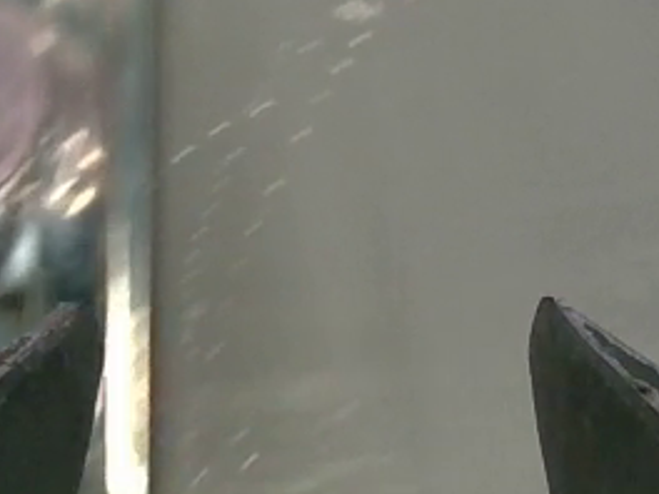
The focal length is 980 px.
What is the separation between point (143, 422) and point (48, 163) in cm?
10.1

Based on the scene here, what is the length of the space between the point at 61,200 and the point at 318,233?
0.097 meters

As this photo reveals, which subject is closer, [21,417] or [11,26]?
[21,417]

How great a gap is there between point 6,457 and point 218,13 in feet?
0.893

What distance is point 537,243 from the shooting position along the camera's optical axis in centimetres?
33.4

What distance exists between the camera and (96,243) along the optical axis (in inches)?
14.07

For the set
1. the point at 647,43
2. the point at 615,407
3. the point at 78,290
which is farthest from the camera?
the point at 78,290

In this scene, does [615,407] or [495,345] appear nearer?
[615,407]

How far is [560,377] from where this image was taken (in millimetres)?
133

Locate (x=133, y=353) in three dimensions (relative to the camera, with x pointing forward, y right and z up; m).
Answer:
(0.349, -0.069, -0.037)

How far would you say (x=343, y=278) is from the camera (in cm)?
34.4

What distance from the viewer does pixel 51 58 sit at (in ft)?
1.192

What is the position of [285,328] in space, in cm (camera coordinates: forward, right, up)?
(34.6, -1.5, -2.8)

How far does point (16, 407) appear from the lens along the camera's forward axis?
4.31 inches

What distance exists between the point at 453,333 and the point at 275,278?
0.065 metres

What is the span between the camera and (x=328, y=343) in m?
0.343

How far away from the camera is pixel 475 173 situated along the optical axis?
0.339 meters

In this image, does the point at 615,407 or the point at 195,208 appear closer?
the point at 615,407

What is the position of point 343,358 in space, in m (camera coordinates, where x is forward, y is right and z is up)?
(0.342, 0.005, -0.038)

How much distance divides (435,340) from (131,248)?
0.113 metres

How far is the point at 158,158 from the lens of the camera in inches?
13.99

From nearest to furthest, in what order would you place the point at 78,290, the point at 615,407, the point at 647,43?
the point at 615,407
the point at 647,43
the point at 78,290

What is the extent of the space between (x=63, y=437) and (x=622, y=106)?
254 millimetres
